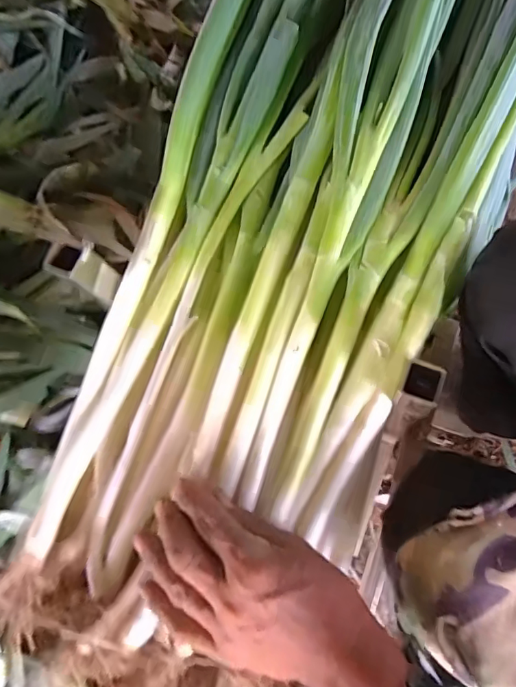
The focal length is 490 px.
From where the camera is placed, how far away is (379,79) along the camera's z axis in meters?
0.348

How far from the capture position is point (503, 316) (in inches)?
12.09

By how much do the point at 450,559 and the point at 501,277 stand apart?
0.636 ft

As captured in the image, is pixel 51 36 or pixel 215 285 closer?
pixel 215 285

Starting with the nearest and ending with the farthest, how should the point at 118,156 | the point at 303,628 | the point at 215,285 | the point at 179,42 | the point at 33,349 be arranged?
the point at 303,628
the point at 215,285
the point at 33,349
the point at 118,156
the point at 179,42

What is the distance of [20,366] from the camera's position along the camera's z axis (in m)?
0.689

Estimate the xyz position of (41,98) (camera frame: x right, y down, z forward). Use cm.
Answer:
(-33.3, -40.0, 84.2)

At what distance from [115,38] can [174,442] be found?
0.877 meters

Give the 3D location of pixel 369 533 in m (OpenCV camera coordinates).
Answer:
(0.164, 0.261, 0.675)

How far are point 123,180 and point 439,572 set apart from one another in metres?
0.671

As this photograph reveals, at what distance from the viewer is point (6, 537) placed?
0.648m

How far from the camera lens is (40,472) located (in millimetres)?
708

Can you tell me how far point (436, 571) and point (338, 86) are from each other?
359 millimetres

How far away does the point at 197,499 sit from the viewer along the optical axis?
1.202ft

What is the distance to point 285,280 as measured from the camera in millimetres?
383

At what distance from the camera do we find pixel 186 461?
1.283ft

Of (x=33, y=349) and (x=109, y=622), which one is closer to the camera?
(x=109, y=622)

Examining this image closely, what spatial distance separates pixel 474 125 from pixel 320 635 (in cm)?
37.6

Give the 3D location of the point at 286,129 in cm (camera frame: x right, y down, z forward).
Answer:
(2.8, -18.2, 40.2)

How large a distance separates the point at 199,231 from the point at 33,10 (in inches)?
30.34

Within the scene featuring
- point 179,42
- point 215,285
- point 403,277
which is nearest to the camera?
point 403,277

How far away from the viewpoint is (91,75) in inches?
36.08
